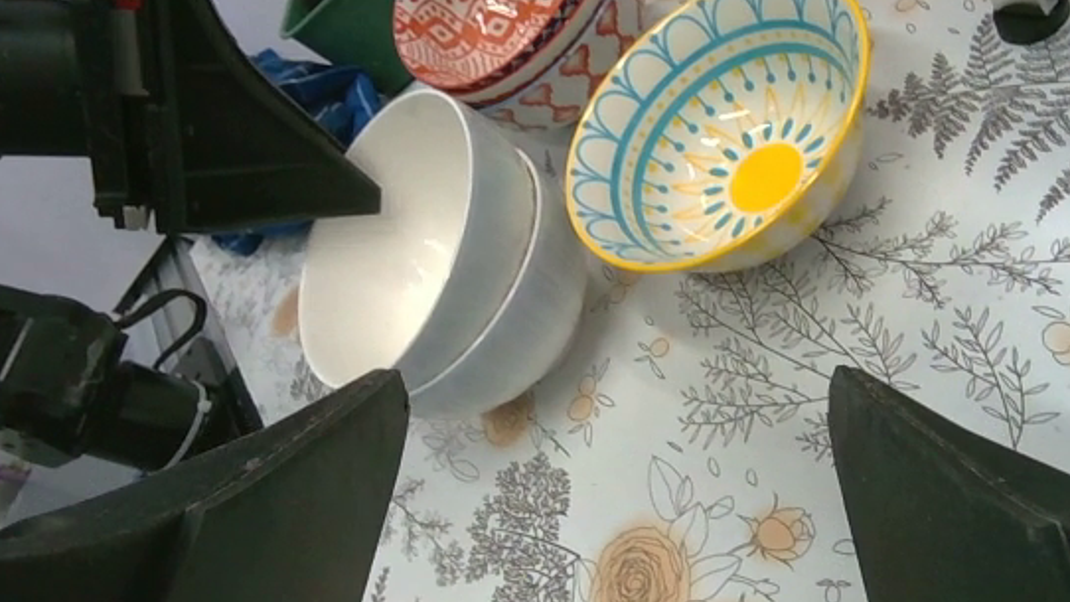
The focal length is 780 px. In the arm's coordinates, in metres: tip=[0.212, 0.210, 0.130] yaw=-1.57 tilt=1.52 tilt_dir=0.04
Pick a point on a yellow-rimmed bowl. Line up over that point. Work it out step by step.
Yellow-rimmed bowl: at (715, 149)
Where the gripper would land: (855, 543)
Offset right in the image ≈ -0.023 m
Offset up in the image ≈ 0.161 m
Image right, in the arm's axes = (cos(yaw), sin(yaw)) = (cos(-1.57), sin(-1.57)) = (0.001, -1.000)
Image up, in the arm's axes = (-sin(yaw), cos(yaw)) = (1.000, 0.001)
Move = offset right × image right + offset up × image up = -0.023 × (0.001, -1.000) + 0.161 × (1.000, 0.001) = (0.161, 0.023) m
New position = tip + move = (0.212, 0.210) + (0.161, 0.023) = (0.373, 0.233) m
Length of the move = √(0.161² + 0.023²) = 0.163 m
Lined up before the move (within 0.02 m)? 0.163 ≥ 0.02, so no
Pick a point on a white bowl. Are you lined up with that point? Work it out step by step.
White bowl: at (524, 342)
Where the gripper would land: (855, 543)
Offset right in the image ≈ -0.091 m
Offset up in the image ≈ 0.078 m
Image right, in the arm's axes = (cos(yaw), sin(yaw)) = (cos(-1.57), sin(-1.57)) = (0.001, -1.000)
Image up, in the arm's axes = (-sin(yaw), cos(yaw)) = (1.000, 0.001)
Move = offset right × image right + offset up × image up = -0.091 × (0.001, -1.000) + 0.078 × (1.000, 0.001) = (0.078, 0.091) m
New position = tip + move = (0.212, 0.210) + (0.078, 0.091) = (0.290, 0.301) m
Length of the move = √(0.078² + 0.091²) = 0.120 m
Lined up (within 0.02 m)? 0.120 ≥ 0.02, so no
